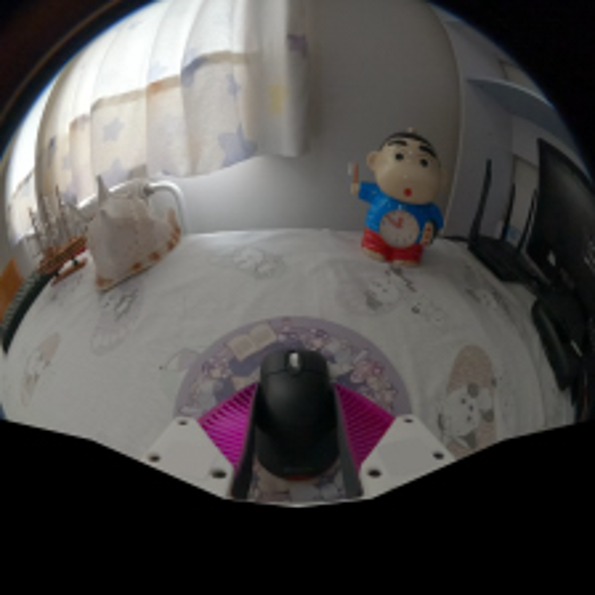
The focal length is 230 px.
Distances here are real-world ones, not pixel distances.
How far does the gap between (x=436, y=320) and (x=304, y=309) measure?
0.604ft

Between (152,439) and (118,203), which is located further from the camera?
(118,203)

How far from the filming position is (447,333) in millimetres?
259

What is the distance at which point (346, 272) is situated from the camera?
1.145 feet

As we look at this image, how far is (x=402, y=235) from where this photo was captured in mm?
333

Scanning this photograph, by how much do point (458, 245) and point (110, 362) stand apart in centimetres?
69.7

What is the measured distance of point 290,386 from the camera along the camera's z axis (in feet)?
0.421

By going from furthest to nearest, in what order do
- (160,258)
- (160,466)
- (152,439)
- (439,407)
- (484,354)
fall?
(160,258)
(484,354)
(439,407)
(152,439)
(160,466)

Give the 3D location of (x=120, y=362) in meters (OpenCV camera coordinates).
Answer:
(-0.214, 0.080, 0.210)

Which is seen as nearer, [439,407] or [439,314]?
[439,407]

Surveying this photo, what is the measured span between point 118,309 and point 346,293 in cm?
34.3

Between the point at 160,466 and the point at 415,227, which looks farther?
the point at 415,227

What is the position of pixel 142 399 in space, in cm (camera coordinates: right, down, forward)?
(-16.2, 10.8, 18.3)

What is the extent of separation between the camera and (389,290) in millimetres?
320

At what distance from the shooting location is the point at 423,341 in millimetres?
251

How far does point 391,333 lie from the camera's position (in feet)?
0.859

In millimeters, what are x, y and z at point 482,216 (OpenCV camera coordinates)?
(426, -185, 381)

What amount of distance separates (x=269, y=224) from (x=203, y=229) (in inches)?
8.61

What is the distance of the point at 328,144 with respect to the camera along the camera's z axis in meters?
0.506

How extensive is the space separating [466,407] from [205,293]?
36.1cm

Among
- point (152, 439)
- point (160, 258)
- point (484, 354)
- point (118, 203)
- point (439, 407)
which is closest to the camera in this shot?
point (152, 439)

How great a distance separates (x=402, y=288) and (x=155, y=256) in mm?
423

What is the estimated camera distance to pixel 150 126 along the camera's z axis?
36.6 cm
